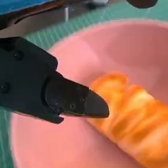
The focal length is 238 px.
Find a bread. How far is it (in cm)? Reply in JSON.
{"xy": [144, 124], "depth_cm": 21.4}
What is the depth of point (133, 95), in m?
0.24
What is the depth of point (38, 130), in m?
0.20
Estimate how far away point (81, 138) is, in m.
0.23
